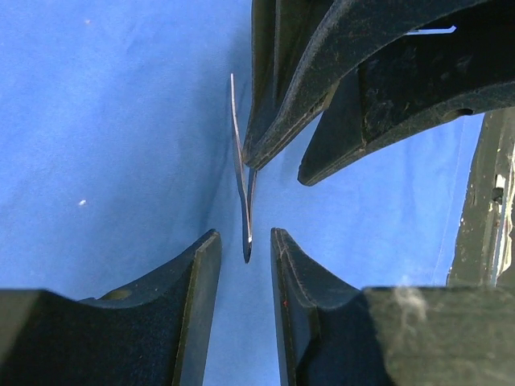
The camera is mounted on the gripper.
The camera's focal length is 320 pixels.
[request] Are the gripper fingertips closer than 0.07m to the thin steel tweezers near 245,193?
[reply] Yes
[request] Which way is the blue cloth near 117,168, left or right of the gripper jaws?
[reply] Left
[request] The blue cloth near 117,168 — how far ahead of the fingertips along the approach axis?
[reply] 0.035m
